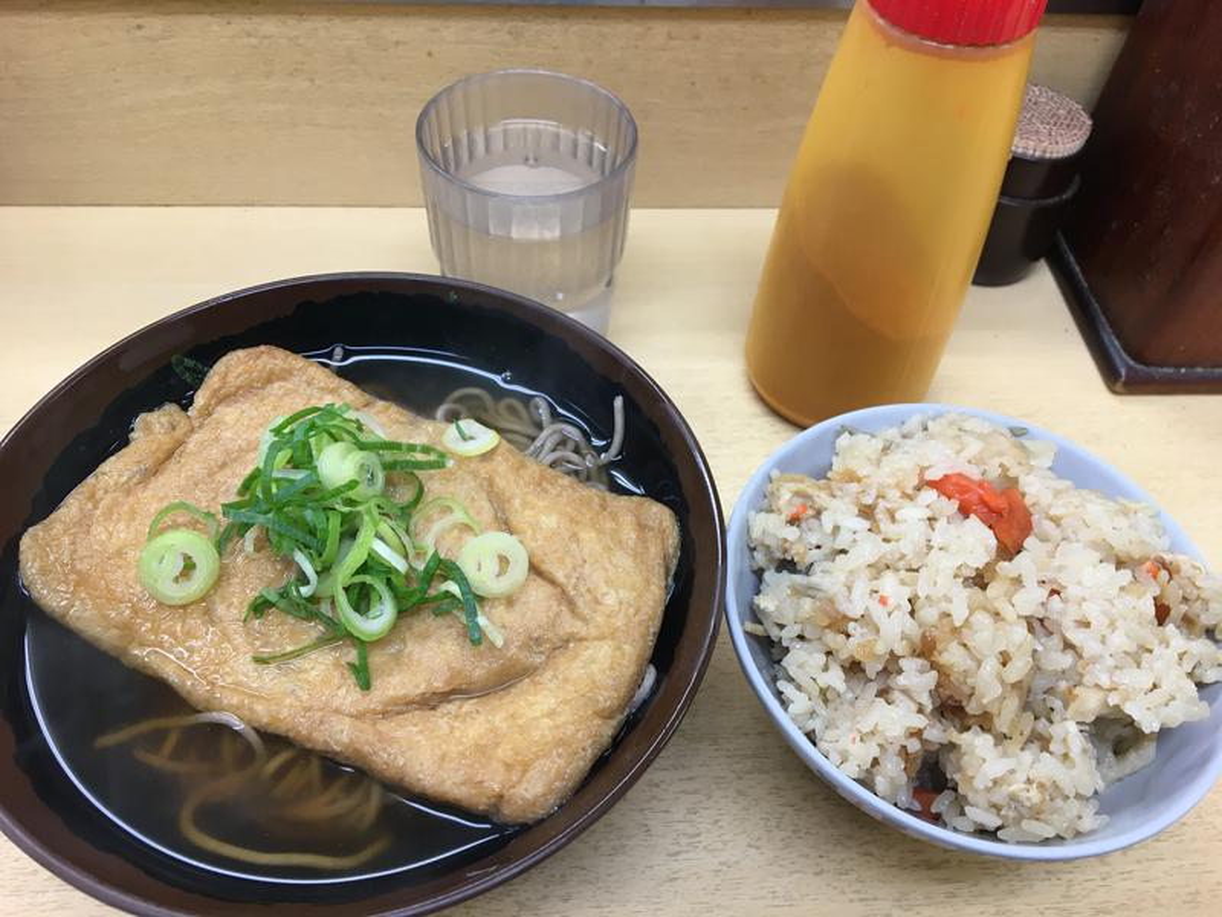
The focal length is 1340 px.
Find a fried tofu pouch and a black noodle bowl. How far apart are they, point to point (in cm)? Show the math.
Fried tofu pouch: pixel (414, 668), depth ≈ 33.5 cm
Black noodle bowl: pixel (278, 780), depth ≈ 33.6 cm
Offset in the image plane ≈ 4.4 cm
Depth offset = 33.6 - 33.5 = 0.1 cm
Distance = sqrt(offset in the image plane^2 + depth offset^2) = sqrt(4.4^2 + 0.1^2) = 4.4 cm
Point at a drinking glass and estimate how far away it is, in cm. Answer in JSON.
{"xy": [529, 187], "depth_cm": 43.4}
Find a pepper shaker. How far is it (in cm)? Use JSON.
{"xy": [1034, 187], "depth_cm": 45.4}
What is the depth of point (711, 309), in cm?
48.0
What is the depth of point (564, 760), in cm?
32.1
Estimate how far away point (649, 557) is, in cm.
35.7
